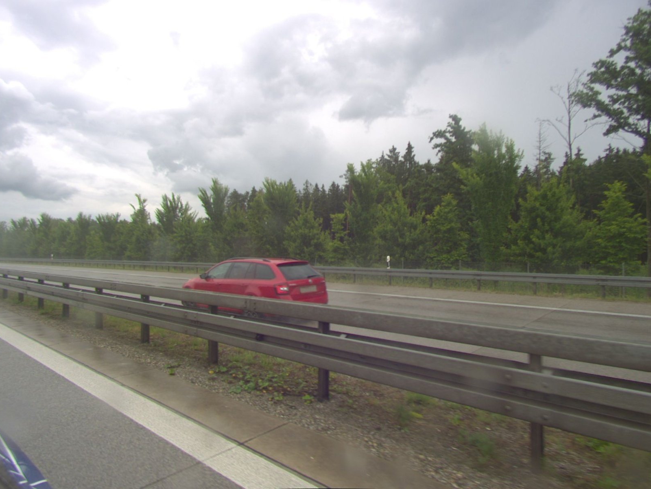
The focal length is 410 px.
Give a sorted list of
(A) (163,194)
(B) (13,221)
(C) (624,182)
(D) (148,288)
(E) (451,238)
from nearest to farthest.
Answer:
(C) (624,182) < (D) (148,288) < (E) (451,238) < (A) (163,194) < (B) (13,221)

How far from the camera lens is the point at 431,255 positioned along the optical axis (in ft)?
67.2

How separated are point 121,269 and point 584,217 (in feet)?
113

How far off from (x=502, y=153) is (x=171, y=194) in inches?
1179

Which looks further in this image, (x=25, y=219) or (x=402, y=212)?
(x=25, y=219)

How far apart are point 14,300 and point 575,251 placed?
2017 cm

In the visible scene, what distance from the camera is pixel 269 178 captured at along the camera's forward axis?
27.0m

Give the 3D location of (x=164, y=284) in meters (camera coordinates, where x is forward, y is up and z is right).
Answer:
(19.73, -1.87, -7.82)

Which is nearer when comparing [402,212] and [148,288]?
[148,288]

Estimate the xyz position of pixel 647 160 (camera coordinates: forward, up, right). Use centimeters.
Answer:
(1470, 297, 1171)

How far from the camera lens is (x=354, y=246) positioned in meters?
24.1

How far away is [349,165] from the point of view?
23141mm

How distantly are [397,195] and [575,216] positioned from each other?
27.2 ft

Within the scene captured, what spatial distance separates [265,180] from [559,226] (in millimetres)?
18231

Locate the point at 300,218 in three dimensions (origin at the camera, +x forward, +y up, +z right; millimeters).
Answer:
(28925, 1832, -1809)

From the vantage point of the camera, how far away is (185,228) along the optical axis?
3514cm

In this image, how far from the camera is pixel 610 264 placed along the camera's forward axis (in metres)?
15.9

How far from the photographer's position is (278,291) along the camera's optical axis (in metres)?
8.52

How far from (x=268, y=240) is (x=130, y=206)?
22147 millimetres

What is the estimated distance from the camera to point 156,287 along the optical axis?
18.1m

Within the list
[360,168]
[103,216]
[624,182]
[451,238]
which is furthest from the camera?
[103,216]

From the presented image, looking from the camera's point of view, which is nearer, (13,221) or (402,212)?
(402,212)

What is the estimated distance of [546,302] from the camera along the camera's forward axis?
38.0 feet
